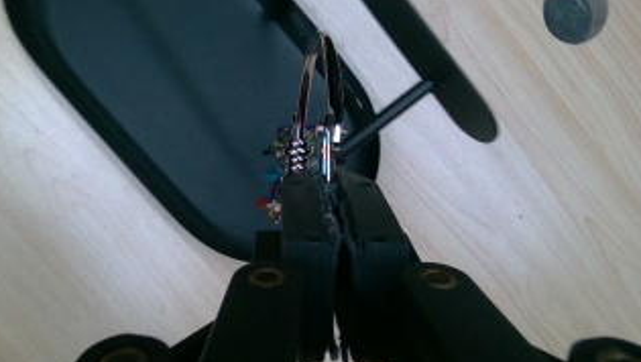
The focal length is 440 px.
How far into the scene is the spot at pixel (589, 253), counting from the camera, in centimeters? Approximately 36 cm.
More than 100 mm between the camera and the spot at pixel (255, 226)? Yes.
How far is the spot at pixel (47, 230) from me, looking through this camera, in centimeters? Approximately 31 cm.
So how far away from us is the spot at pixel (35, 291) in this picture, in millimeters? Approximately 311 mm.
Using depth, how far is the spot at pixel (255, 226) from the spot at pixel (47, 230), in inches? Approximately 6 in.
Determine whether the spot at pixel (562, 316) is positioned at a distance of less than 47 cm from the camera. Yes.
